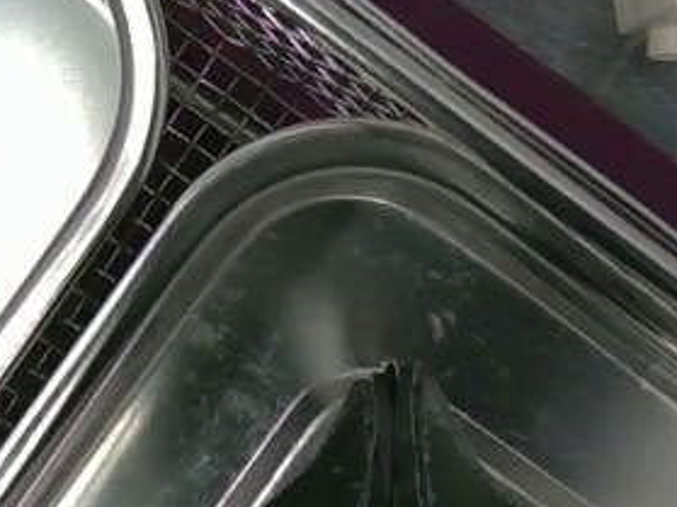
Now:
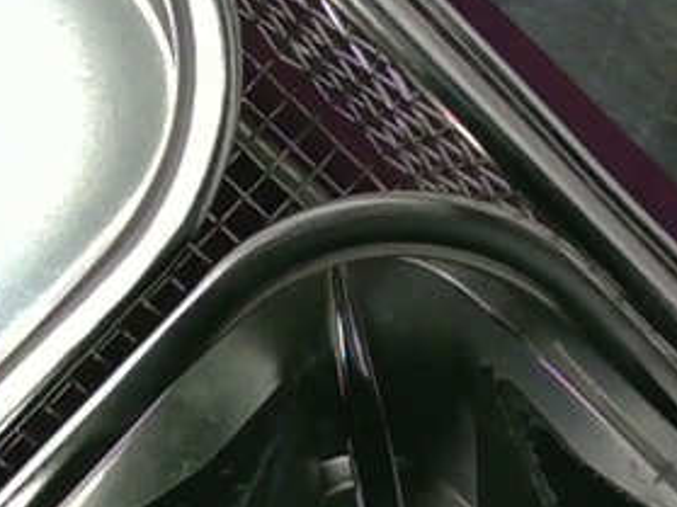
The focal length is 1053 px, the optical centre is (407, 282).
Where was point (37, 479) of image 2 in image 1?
[56, 387]
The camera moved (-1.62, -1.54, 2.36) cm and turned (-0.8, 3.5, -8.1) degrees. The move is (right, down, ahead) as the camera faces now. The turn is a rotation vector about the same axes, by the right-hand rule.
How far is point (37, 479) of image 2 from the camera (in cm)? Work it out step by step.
In image 1: (56, 387)
Lens distortion: small
Without the rotation = (56, 387) rotated by (0.8, -3.5, 8.1) degrees = (-27, 318)
Parallax in y = 318 - 479 = -161 px
Pixels from centre = 318 - 282 = 36 px
Depth = (focal length * move down - pixels from centre * move ahead) / parallax = (1053 * (-1.54) - 36 * 2.36) / (-161) = (-1621.62 - 84.96) / (-161) = -1706.58 / (-161) = 10.6 cm
